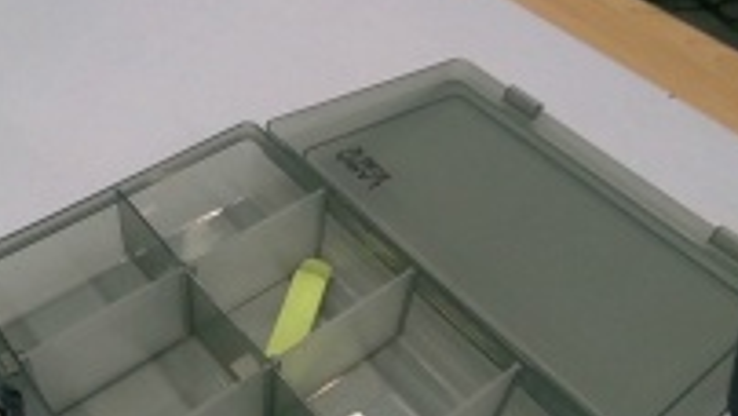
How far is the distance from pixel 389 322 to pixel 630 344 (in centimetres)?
9.5

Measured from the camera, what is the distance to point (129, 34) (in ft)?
1.386

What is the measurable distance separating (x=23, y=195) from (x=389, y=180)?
16.2cm

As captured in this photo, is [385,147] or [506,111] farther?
[506,111]

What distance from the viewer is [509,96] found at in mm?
404

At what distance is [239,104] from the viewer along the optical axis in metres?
0.394

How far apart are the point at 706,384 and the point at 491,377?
0.081 meters

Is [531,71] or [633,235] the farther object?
[531,71]

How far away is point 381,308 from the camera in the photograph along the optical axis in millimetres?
280

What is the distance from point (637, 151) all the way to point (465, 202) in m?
0.102

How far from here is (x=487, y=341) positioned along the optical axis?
0.274 metres

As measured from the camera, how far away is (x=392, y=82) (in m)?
0.386

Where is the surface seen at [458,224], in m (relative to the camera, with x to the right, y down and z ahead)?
(0.037, 0.007, 0.345)

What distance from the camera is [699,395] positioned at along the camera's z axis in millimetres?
294

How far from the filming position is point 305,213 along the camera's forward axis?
0.987ft

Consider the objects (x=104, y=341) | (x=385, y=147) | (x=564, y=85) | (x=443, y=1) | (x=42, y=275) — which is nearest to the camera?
(x=104, y=341)

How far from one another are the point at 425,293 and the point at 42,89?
0.749 feet

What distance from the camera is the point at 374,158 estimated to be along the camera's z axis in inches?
14.07

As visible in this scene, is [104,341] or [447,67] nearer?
[104,341]

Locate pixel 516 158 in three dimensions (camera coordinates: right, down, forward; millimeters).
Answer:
(68, -23, 381)

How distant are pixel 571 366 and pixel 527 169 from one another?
10.6 cm

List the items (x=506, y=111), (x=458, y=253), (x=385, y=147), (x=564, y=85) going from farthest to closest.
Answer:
1. (x=564, y=85)
2. (x=506, y=111)
3. (x=385, y=147)
4. (x=458, y=253)

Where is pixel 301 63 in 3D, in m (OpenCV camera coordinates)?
(-0.037, -0.077, 0.422)
